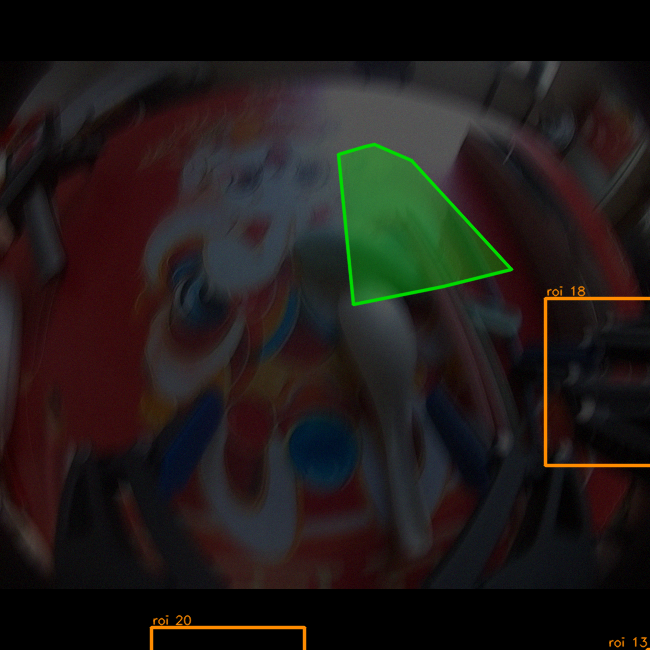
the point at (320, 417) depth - 11.5 cm
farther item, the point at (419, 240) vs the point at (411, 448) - The point at (419, 240)
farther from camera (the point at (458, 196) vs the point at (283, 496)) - The point at (458, 196)
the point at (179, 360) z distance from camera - 11.9 cm
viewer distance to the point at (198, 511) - 9.1 cm
